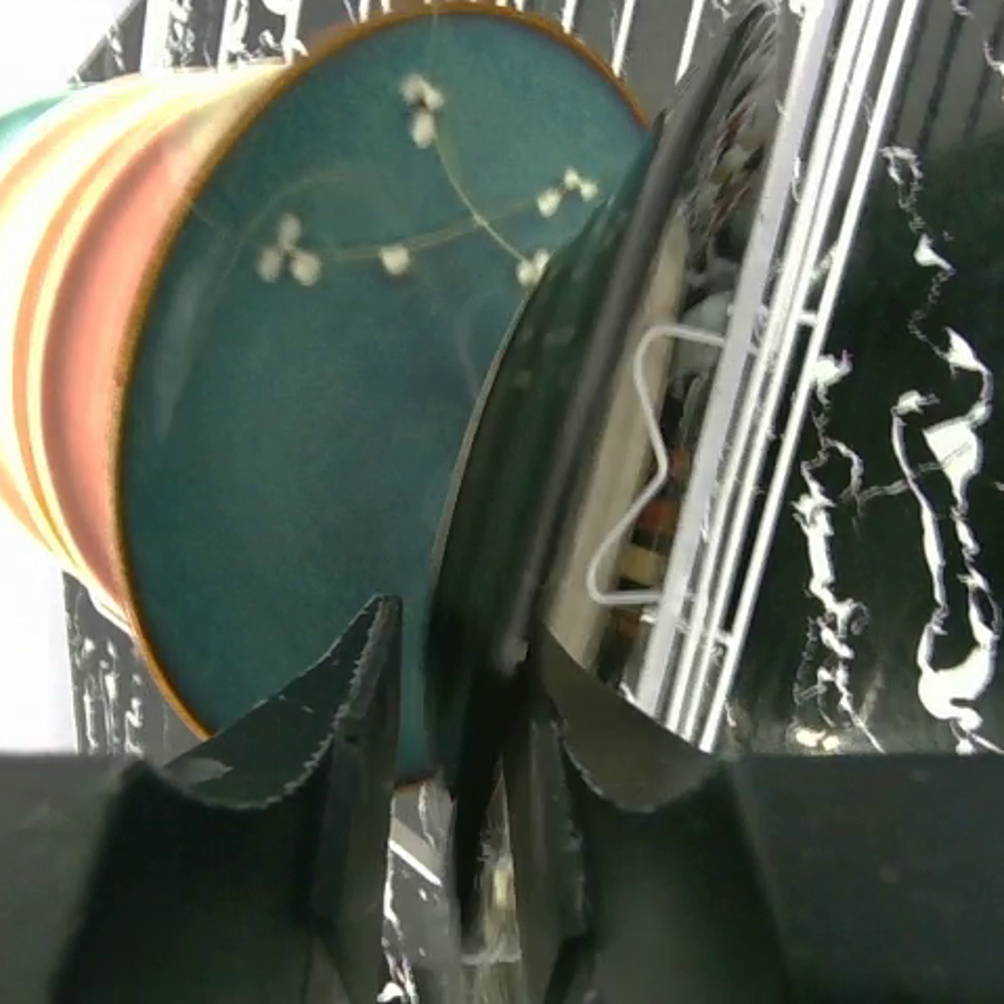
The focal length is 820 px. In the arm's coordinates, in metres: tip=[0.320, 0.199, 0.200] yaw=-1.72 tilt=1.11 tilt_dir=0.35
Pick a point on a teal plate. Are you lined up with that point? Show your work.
Teal plate: at (367, 237)
Where the gripper would land if it went straight down: (827, 577)
Offset right in the image ≈ -0.048 m
Offset up in the image ≈ 0.089 m
Image right, in the arm's axes = (cos(yaw), sin(yaw)) = (cos(-1.72), sin(-1.72)) = (-0.149, -0.989)
Image up, in the arm's axes = (-sin(yaw), cos(yaw)) = (0.989, -0.149)
Move = offset right × image right + offset up × image up = -0.048 × (-0.149, -0.989) + 0.089 × (0.989, -0.149) = (0.095, 0.034) m
Target = tip + move = (0.320, 0.199) + (0.095, 0.034) = (0.415, 0.233) m
Distance to move = √(0.095² + 0.034²) = 0.101 m
Lined up (within 0.02 m)? 0.101 ≥ 0.02, so no
